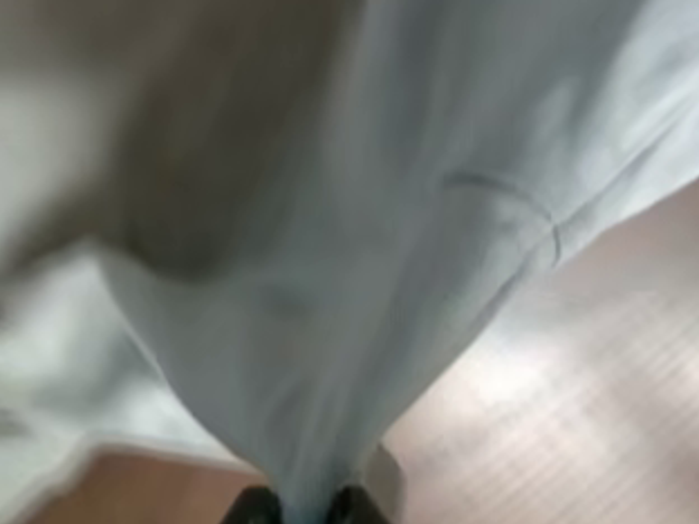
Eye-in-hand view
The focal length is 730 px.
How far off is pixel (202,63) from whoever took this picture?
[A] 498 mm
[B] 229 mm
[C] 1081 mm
[B] 229 mm
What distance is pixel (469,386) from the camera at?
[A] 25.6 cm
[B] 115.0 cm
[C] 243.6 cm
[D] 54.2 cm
[A] 25.6 cm
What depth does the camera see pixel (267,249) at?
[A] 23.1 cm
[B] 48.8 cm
[A] 23.1 cm
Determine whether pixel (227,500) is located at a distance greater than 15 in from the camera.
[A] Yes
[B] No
[B] No
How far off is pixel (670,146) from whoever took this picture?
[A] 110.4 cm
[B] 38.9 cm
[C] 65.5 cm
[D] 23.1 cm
[D] 23.1 cm
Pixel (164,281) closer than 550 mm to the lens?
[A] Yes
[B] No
[A] Yes
